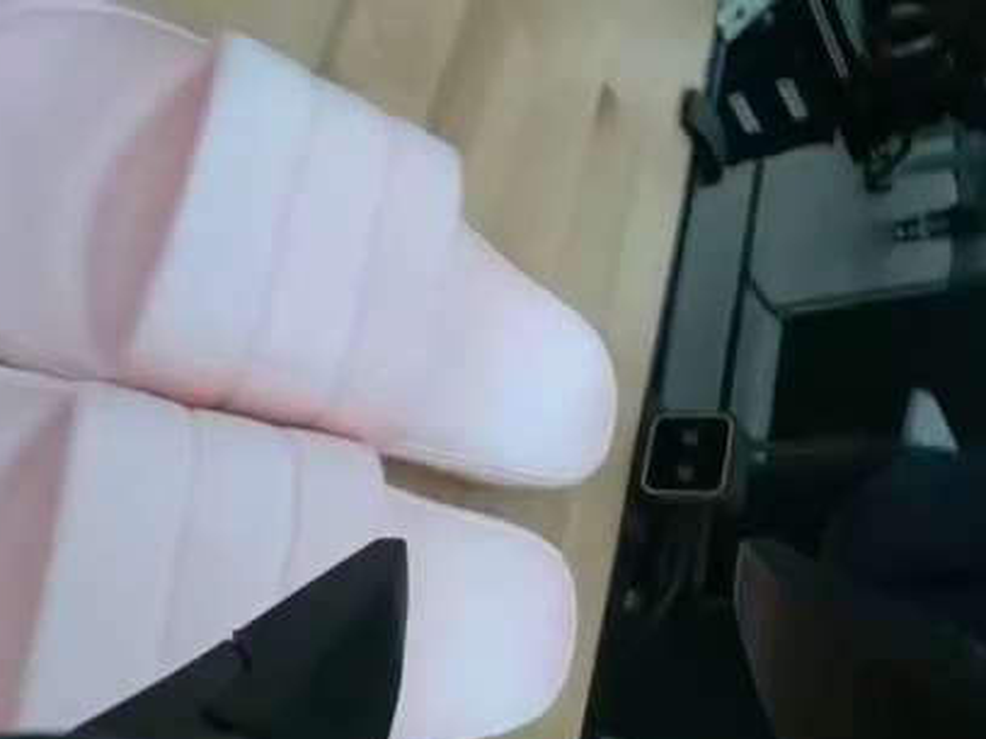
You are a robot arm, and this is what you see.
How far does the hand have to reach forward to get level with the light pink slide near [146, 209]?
9.0 centimeters
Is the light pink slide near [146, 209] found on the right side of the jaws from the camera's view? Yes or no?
No
